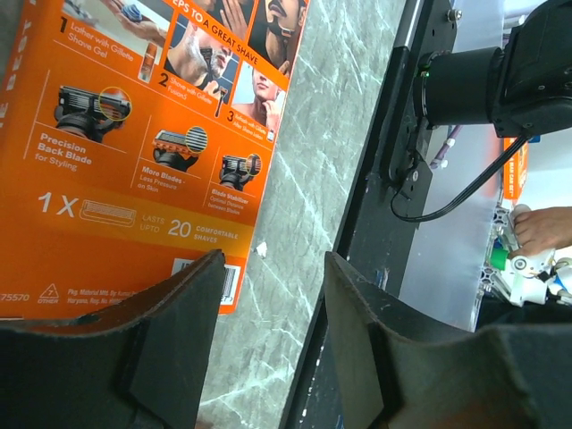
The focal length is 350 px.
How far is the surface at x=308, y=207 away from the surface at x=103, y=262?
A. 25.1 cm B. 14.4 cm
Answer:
B.
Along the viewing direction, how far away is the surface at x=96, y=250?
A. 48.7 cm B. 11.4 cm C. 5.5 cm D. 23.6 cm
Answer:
B.
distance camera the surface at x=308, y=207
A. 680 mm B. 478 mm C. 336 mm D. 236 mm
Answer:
D.
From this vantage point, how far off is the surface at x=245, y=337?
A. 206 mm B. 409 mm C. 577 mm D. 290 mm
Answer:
A.
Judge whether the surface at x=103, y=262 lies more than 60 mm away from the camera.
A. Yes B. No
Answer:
A.
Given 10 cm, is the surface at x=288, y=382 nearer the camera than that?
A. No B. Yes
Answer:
A.
